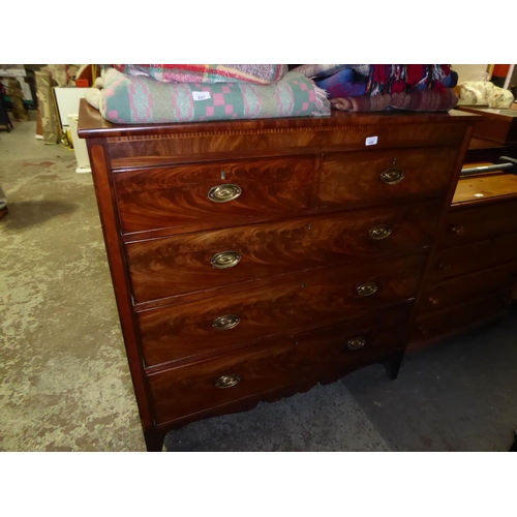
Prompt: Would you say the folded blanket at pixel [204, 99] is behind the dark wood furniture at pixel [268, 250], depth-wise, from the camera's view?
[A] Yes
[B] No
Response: [B]

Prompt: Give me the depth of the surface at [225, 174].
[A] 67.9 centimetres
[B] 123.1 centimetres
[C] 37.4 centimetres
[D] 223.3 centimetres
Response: [B]

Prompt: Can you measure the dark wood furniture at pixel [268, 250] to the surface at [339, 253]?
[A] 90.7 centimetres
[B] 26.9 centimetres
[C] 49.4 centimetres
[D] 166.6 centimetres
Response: [B]

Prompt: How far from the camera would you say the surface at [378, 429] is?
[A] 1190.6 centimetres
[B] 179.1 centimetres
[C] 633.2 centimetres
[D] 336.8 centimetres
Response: [B]

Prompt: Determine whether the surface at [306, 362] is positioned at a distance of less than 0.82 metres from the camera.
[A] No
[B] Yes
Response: [A]

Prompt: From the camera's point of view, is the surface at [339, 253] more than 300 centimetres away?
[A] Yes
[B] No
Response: [B]

